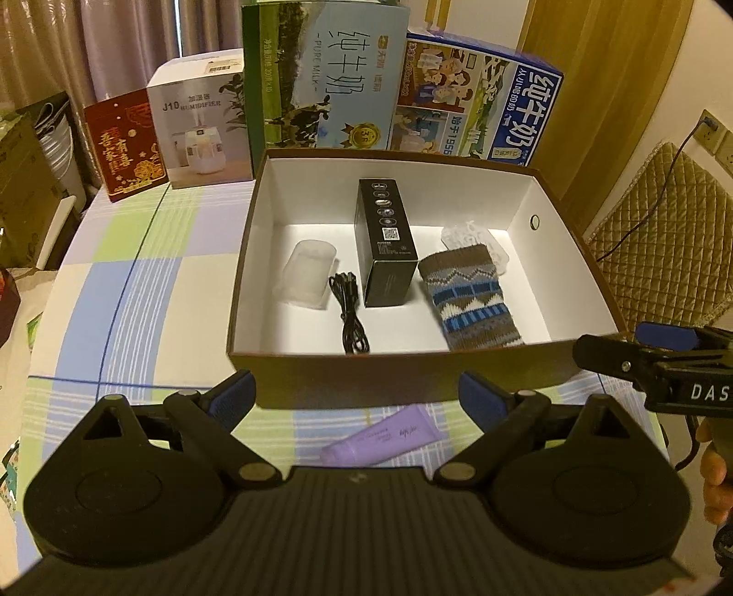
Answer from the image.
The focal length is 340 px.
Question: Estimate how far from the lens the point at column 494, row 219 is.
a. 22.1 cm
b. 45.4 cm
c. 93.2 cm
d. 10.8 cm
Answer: b

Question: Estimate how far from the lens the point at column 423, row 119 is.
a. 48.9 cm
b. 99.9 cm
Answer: a

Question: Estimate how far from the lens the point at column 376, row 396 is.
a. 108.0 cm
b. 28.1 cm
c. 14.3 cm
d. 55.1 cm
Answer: b

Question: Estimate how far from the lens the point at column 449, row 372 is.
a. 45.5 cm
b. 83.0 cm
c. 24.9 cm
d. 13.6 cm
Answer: c

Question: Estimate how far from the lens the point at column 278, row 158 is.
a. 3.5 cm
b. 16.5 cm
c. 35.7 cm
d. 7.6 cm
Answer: c

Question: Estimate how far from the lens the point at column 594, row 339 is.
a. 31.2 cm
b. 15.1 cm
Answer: b

